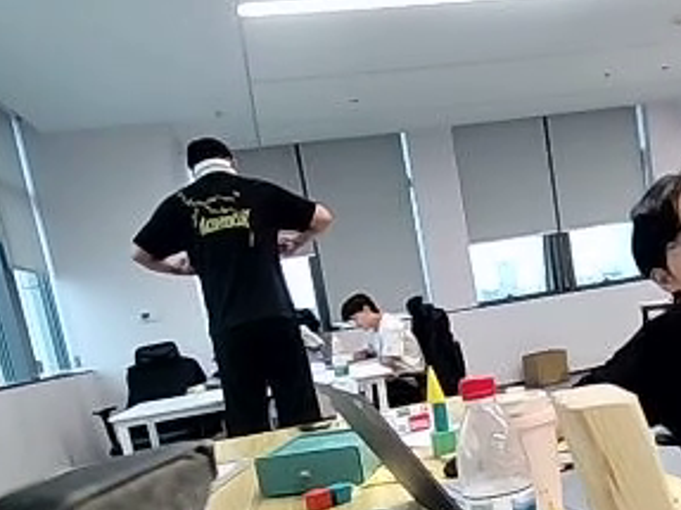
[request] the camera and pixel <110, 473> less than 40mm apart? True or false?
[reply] False.
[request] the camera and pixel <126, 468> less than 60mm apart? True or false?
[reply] False.
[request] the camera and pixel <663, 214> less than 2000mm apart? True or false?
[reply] True.
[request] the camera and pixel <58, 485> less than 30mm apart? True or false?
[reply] False.
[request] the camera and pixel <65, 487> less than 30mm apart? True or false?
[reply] False.
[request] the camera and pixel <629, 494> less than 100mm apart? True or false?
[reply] False.
